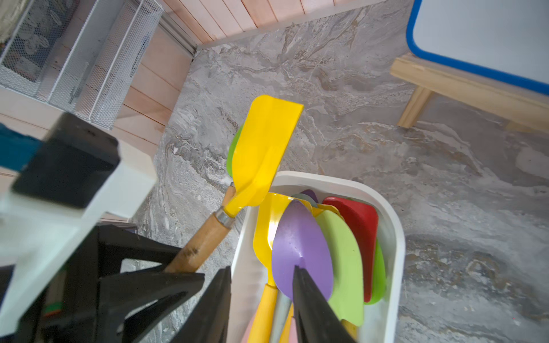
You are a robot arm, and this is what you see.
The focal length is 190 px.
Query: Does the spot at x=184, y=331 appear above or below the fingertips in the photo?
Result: Below
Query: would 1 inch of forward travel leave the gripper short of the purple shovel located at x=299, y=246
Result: Yes
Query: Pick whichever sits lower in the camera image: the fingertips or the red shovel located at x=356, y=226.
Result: The fingertips
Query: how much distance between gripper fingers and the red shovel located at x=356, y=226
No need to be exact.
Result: Roughly 15 centimetres
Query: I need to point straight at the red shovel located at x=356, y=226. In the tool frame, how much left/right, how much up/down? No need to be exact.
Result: Right 10 centimetres and down 6 centimetres
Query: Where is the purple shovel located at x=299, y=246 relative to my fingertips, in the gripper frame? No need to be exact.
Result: Right 3 centimetres, down 6 centimetres and forward 7 centimetres
